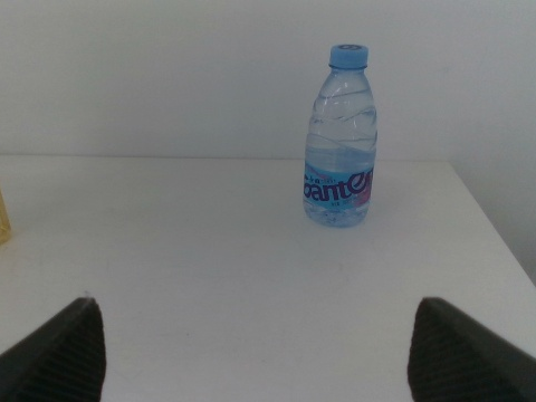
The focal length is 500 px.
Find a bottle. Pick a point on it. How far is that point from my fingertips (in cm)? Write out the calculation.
Where the fingertips would meet: pixel (258, 335), depth ≈ 11.9 cm
Bottle: pixel (341, 139), depth ≈ 44.4 cm
Ahead = object depth - fingertip depth = 44.4 - 11.9 = 32.5 cm
Right of the fingertips ≈ 9.0 cm
Down from the fingertips ≈ -8.5 cm
Straight-line distance = √(ahead² + right² + down²) = √(32.5² + 9.0² + (-8.5)²) = 34.8 cm
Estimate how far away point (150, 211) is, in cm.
52.8
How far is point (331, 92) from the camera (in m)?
0.438
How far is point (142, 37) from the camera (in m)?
0.582
